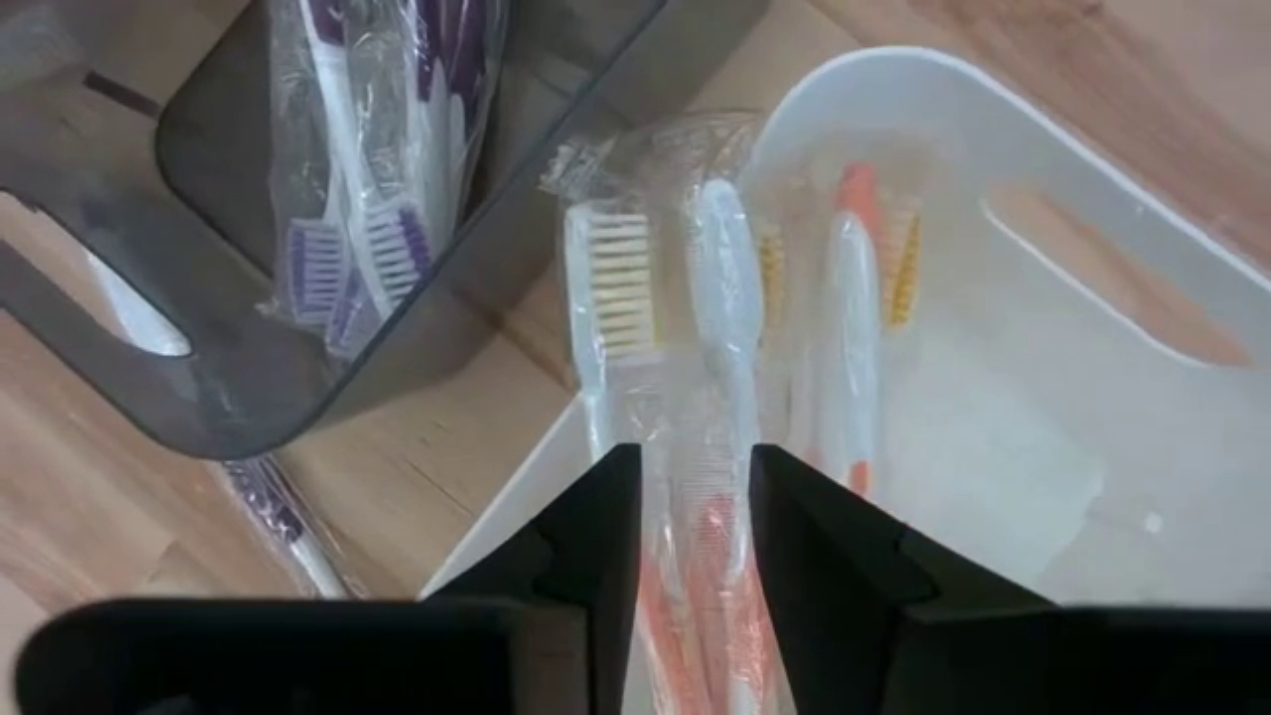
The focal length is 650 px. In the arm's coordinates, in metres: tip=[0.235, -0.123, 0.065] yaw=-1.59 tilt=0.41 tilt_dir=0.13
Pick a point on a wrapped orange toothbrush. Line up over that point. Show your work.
Wrapped orange toothbrush: at (707, 439)
Going straight down, the gripper lands at: (695, 458)
Offset right in the image ≈ 0.002 m
Offset up in the image ≈ 0.003 m
Image right, in the arm's axes = (cos(yaw), sin(yaw)) = (cos(-1.59), sin(-1.59)) = (-0.019, -1.000)
Image up, in the arm's axes = (-sin(yaw), cos(yaw)) = (1.000, -0.019)
Move = offset right · image right + offset up · image up = 0.002 · (-0.019, -1.000) + 0.003 · (1.000, -0.019) = (0.003, -0.002) m
Target = tip + move = (0.235, -0.123) + (0.003, -0.002) = (0.238, -0.125) m
Length of the move = √(0.003² + (-0.002)²) = 0.004 m
Lined up before the move (within 0.02 m)? 0.004 < 0.02, so yes
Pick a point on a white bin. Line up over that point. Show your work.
White bin: at (993, 340)
Going straight down, the gripper lands at: (695, 458)
Offset right in the image ≈ 0.086 m
Offset up in the image ≈ 0.028 m
Image right, in the arm's axes = (cos(yaw), sin(yaw)) = (cos(-1.59), sin(-1.59)) = (-0.019, -1.000)
Image up, in the arm's axes = (-sin(yaw), cos(yaw)) = (1.000, -0.019)
Move = offset right · image right + offset up · image up = 0.086 · (-0.019, -1.000) + 0.028 · (1.000, -0.019) = (0.026, -0.087) m
Target = tip + move = (0.235, -0.123) + (0.026, -0.087) = (0.261, -0.210) m
Length of the move = √(0.026² + (-0.087)²) = 0.091 m
Lined up before the move (within 0.02 m)? 0.091 ≥ 0.02, so no
